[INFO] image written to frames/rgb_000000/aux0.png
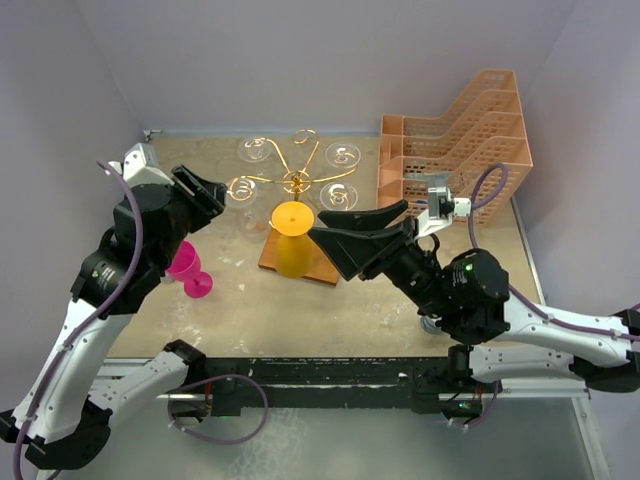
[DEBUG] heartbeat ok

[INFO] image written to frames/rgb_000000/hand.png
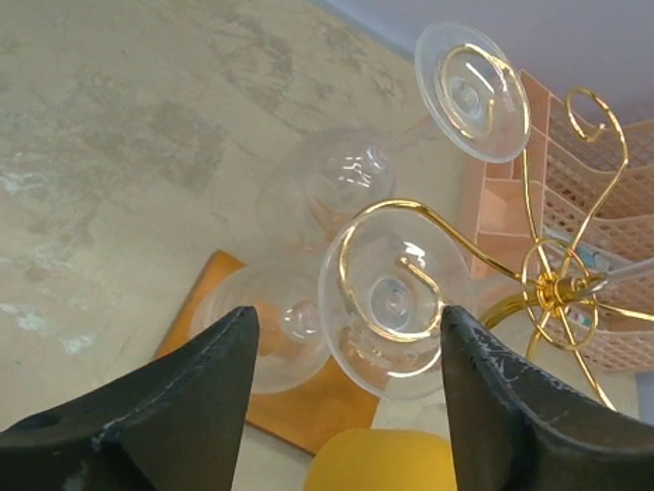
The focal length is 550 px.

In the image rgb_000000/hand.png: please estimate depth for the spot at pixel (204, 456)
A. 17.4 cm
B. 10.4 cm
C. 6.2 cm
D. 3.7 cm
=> B
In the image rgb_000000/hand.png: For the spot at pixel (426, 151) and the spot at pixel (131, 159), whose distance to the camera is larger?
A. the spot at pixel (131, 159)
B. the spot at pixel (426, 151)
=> B
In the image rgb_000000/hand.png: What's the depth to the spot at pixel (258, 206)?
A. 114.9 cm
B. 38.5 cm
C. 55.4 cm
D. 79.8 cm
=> C
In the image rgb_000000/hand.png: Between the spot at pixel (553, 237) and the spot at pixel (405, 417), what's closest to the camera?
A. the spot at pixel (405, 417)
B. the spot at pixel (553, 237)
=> A
